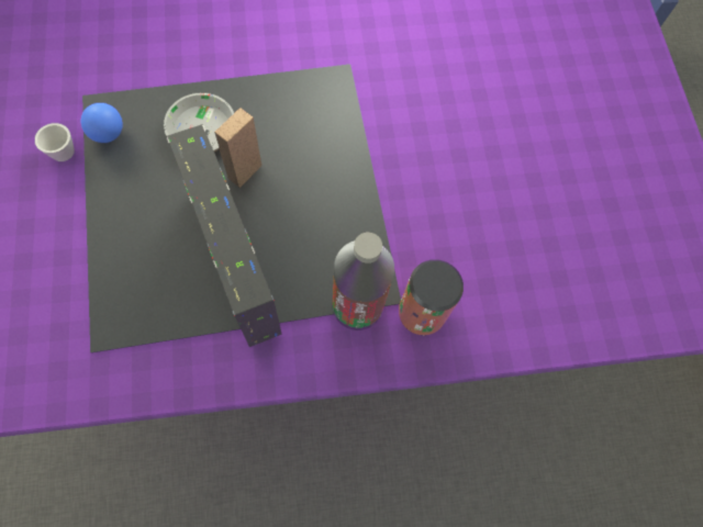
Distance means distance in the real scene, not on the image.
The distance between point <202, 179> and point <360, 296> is 0.238 meters.
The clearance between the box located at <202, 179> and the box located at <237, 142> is 0.011 meters.
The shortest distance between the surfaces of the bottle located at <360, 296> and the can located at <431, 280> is 0.022 meters.
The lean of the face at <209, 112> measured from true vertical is 89 deg.
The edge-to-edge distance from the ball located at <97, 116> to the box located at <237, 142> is 0.170 meters.
